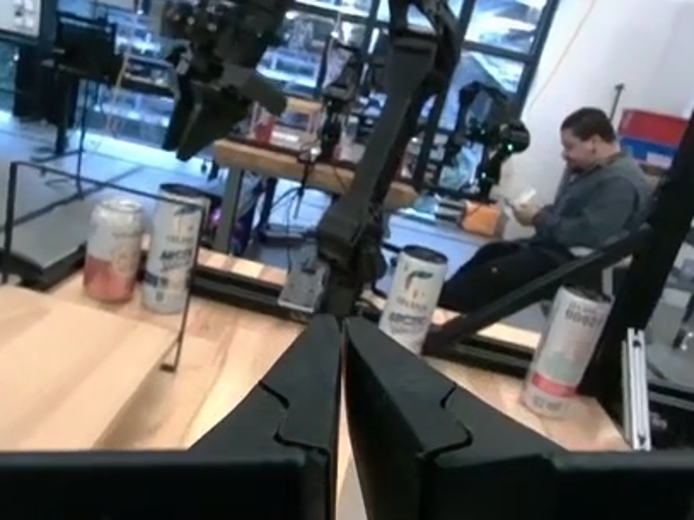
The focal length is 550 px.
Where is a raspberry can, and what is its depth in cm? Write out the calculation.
Pixel: (115, 246)
Endpoints: (107, 300), (121, 198)
Size in the image = √((121 − 107)² + (300 − 198)²) = 103 px
Real size ≈ 12.8 cm
Distance = focal length × real size ÷ size in the image = 550 × 12.8 ÷ 103 = 68.3 cm
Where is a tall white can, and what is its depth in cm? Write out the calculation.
Pixel: (577, 316)
Endpoints: (539, 414), (588, 290)
Size in the image = √((588 − 539)² + (414 − 290)²) = 133 px
Real size ≈ 16.1 cm
Distance = focal length × real size ÷ size in the image = 550 × 16.1 ÷ 133 = 66.6 cm
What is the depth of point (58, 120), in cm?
456.7
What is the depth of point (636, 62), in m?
3.842
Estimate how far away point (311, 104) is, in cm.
249.8
